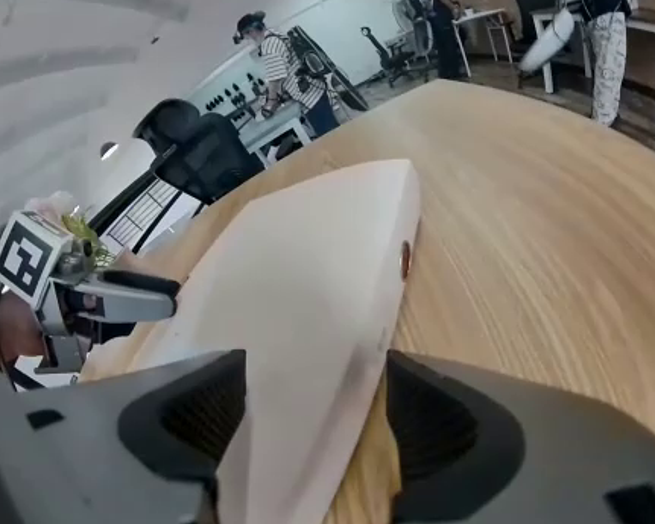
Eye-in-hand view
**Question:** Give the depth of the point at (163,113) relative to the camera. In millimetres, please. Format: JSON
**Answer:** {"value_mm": 659}

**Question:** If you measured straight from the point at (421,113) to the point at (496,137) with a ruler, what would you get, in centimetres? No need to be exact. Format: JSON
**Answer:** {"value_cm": 20}

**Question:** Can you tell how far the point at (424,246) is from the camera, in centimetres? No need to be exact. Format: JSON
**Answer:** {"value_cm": 21}

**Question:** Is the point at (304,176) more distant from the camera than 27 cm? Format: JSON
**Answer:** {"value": true}

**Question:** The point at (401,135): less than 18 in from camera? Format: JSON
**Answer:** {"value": true}

